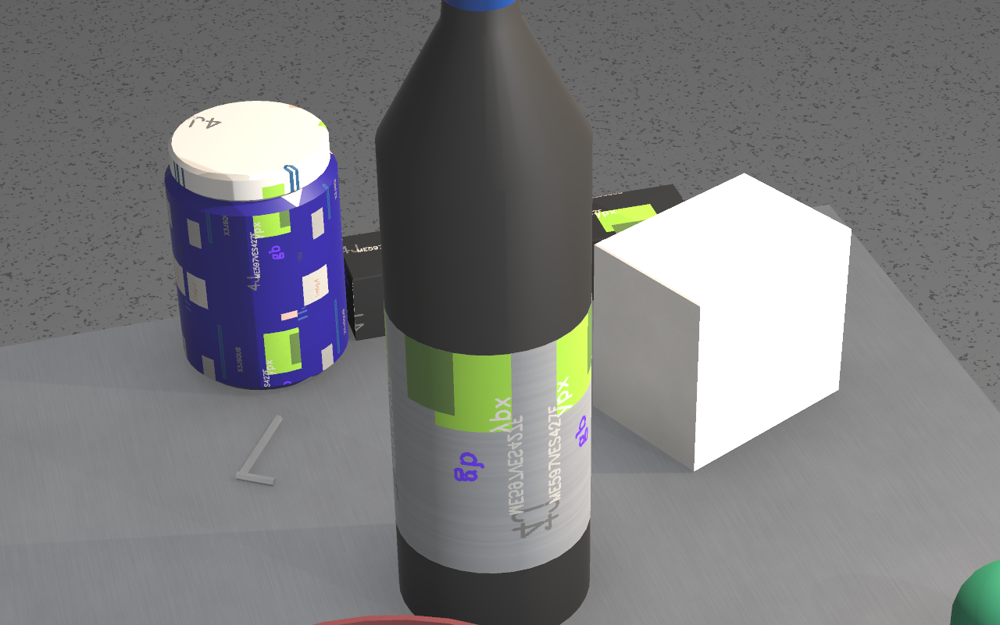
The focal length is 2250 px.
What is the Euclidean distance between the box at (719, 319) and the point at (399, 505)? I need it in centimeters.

18.2 cm

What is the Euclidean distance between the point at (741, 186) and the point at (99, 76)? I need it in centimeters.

219.3 cm

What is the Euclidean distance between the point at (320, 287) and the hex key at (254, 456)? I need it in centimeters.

9.4 cm

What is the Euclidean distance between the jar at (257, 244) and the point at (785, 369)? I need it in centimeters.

26.8 cm

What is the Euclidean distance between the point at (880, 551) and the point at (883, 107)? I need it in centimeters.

210.3 cm

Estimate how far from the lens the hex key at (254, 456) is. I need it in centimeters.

111.1 cm

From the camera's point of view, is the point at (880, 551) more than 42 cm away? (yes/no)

Yes

